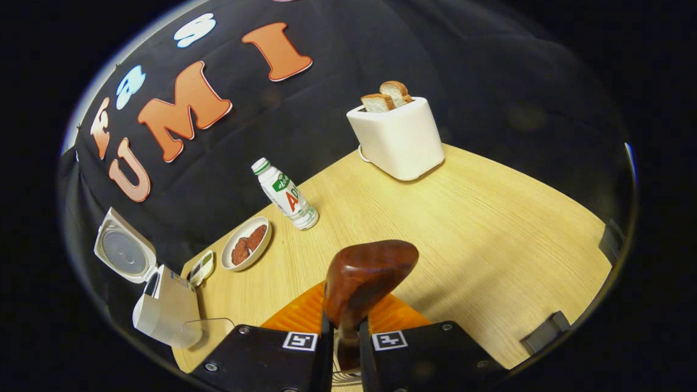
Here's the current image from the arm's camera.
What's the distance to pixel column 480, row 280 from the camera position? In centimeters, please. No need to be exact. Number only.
17
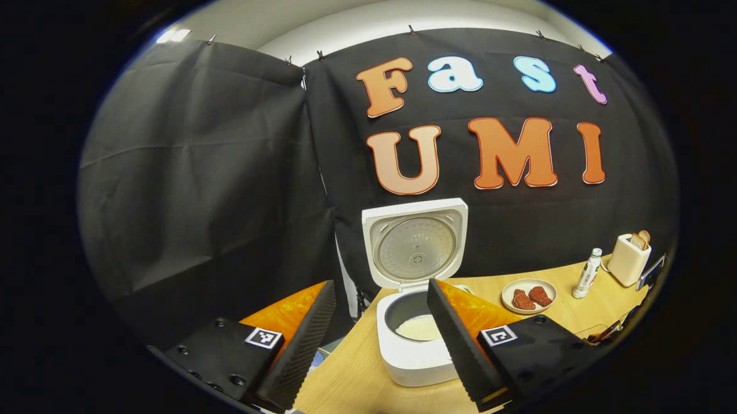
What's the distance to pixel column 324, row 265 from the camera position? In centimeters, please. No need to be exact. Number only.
100
